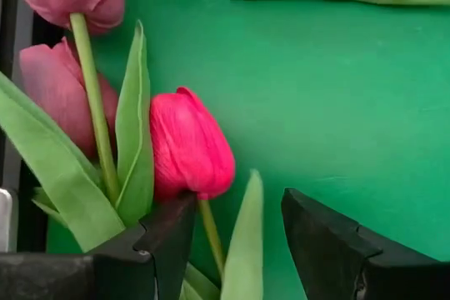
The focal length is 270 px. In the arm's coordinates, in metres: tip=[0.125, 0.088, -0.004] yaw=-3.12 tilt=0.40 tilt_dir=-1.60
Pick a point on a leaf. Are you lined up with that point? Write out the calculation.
Leaf: at (133, 142)
Where the gripper would land: (227, 195)
Error right in the picture ≈ -0.037 m
Error up in the picture ≈ 0.022 m
Picture right, in the arm's axes = (cos(yaw), sin(yaw)) = (cos(-3.12), sin(-3.12)) = (-1.000, -0.022)
Picture up, in the arm's axes = (-sin(yaw), cos(yaw)) = (0.022, -1.000)
Move = error right · picture right + error up · picture up = -0.037 · (-1.000, -0.022) + 0.022 · (0.022, -1.000) = (0.037, -0.021) m
Goal = tip + move = (0.125, 0.088) + (0.037, -0.021) = (0.162, 0.067) m
Distance to move = √(0.037² + (-0.021)²) = 0.043 m
Lined up (within 0.02 m)? 0.043 ≥ 0.02, so no
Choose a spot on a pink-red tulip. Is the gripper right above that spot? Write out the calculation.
Pink-red tulip: at (191, 147)
Where the gripper would land: (227, 195)
Error right in the picture ≈ -0.016 m
Error up in the picture ≈ 0.020 m
Picture right, in the arm's axes = (cos(yaw), sin(yaw)) = (cos(-3.12), sin(-3.12)) = (-1.000, -0.022)
Picture up, in the arm's axes = (-sin(yaw), cos(yaw)) = (0.022, -1.000)
Move = error right · picture right + error up · picture up = -0.016 · (-1.000, -0.022) + 0.020 · (0.022, -1.000) = (0.016, -0.020) m
Goal = tip + move = (0.125, 0.088) + (0.016, -0.020) = (0.141, 0.068) m
Distance to move = √(0.016² + (-0.020)²) = 0.026 m
Lined up (within 0.02 m)? 0.026 ≥ 0.02, so no
